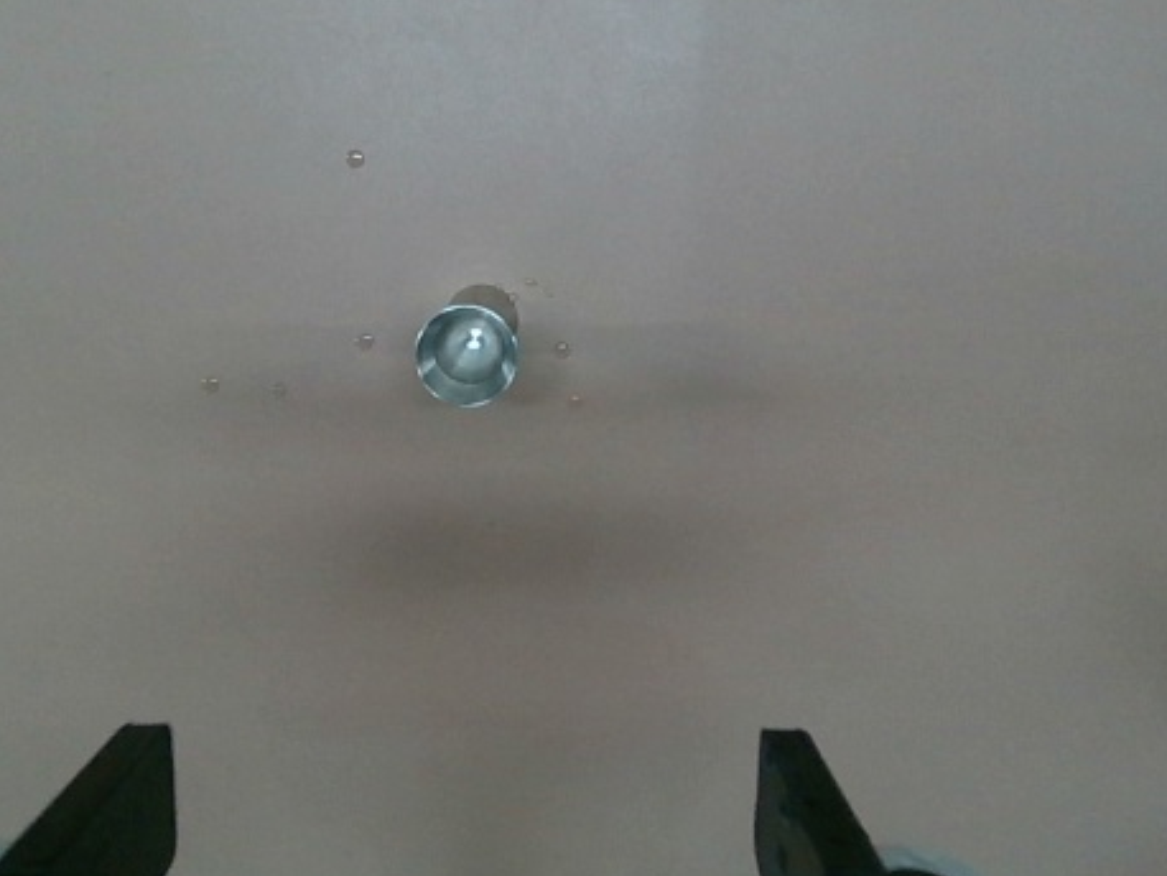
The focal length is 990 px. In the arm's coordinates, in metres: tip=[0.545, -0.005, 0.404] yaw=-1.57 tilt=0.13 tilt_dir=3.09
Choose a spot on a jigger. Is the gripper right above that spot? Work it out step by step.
Jigger: pixel (467, 352)
Where the gripper would land: (516, 361)
Error right in the image ≈ -0.023 m
Error up in the image ≈ 0.004 m
Image right, in the arm's axes = (cos(yaw), sin(yaw)) = (cos(-1.57), sin(-1.57)) = (0.001, -1.000)
Image up, in the arm's axes = (-sin(yaw), cos(yaw)) = (1.000, 0.001)
Move = error right × image right + error up × image up = -0.023 × (0.001, -1.000) + 0.004 × (1.000, 0.001) = (0.004, 0.023) m
Goal = tip + move = (0.545, -0.005) + (0.004, 0.023) = (0.549, 0.018) m
Distance to move = √(0.004² + 0.023²) = 0.023 m
Lined up (within 0.02 m)? 0.023 ≥ 0.02, so no
